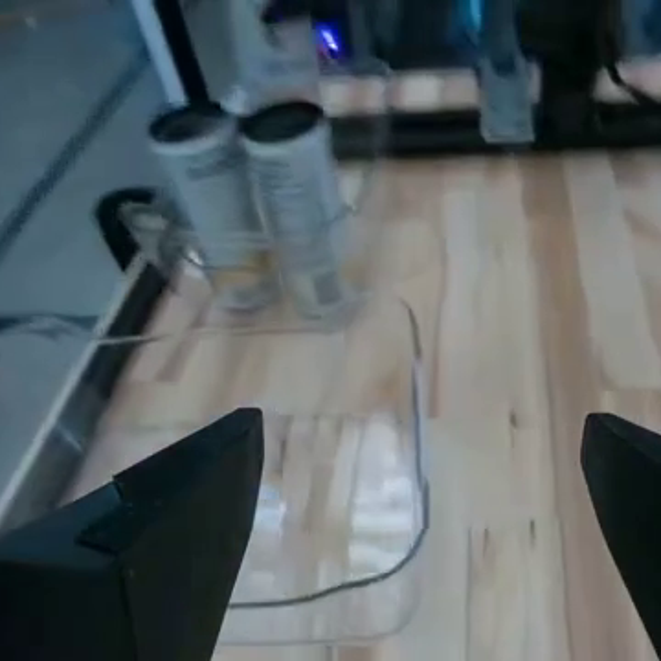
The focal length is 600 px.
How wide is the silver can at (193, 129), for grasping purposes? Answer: It measures about 0.058 meters.
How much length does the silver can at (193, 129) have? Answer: Approximately 0.157 meters.
